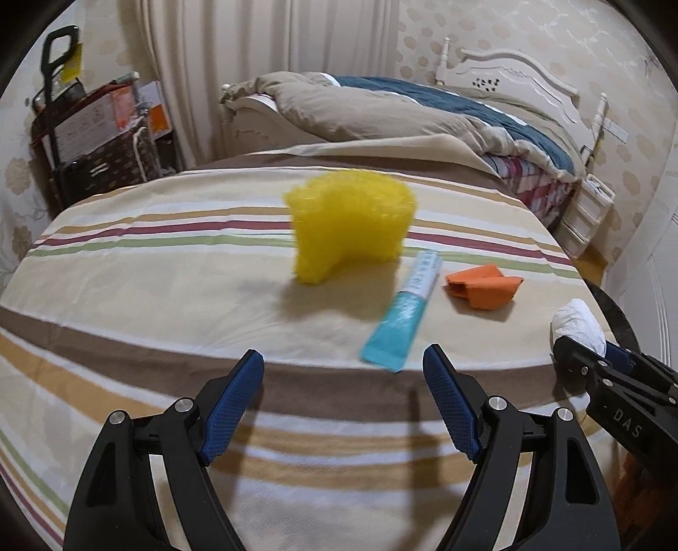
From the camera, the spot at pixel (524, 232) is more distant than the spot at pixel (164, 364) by 11.2 centimetres.
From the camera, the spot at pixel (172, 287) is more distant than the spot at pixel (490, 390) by 3.6 centimetres.
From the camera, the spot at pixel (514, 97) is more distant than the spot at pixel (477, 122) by 84.2 centimetres.
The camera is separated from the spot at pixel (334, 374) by 12.8 centimetres.
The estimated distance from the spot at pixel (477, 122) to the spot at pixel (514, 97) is 172.8 centimetres.
